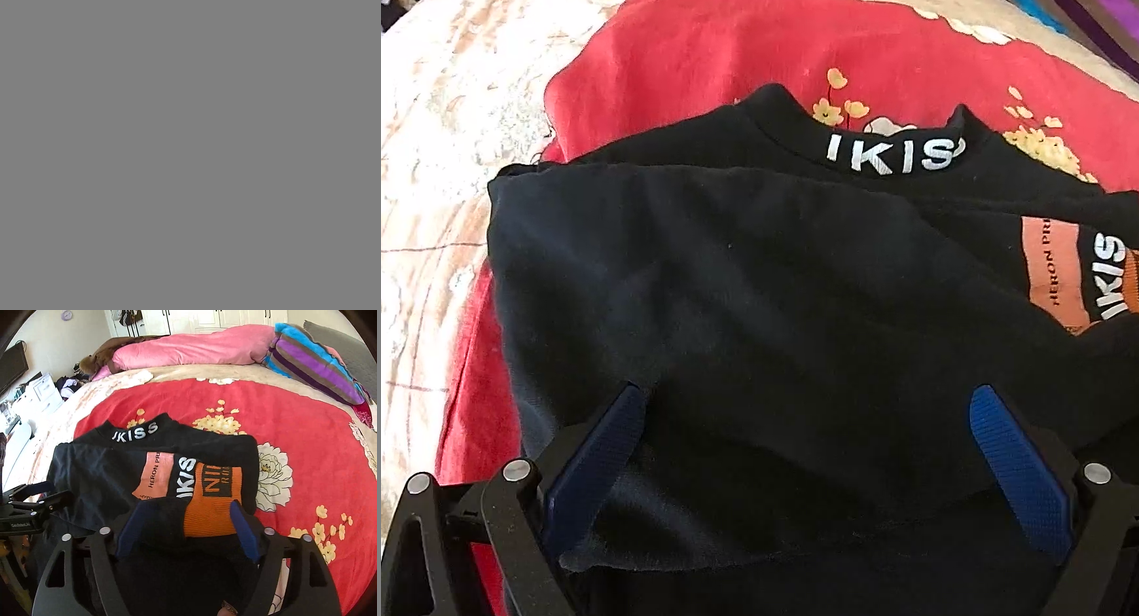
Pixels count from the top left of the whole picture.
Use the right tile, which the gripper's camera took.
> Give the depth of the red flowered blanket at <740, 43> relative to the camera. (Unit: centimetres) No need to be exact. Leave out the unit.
23
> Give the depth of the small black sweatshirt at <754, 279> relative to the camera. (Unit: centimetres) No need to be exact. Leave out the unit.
14
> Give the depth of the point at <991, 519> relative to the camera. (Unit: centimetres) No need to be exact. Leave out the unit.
12
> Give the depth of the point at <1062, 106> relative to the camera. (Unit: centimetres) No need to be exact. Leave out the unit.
27
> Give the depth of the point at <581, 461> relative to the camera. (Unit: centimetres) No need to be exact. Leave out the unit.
8
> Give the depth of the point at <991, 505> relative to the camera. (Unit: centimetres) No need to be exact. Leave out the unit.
12
